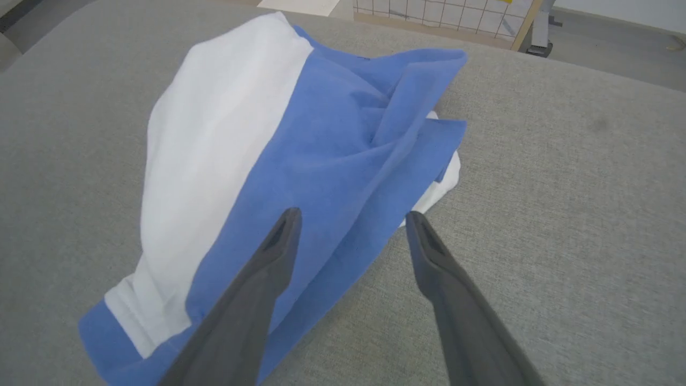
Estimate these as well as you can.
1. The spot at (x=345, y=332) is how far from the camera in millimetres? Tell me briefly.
It's roughly 153 mm from the lens.
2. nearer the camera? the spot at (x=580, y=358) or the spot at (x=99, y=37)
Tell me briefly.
Looks like the spot at (x=580, y=358).
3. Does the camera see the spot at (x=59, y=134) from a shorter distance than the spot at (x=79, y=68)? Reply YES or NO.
YES
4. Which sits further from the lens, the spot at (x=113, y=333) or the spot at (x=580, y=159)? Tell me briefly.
The spot at (x=580, y=159), it's more distant.
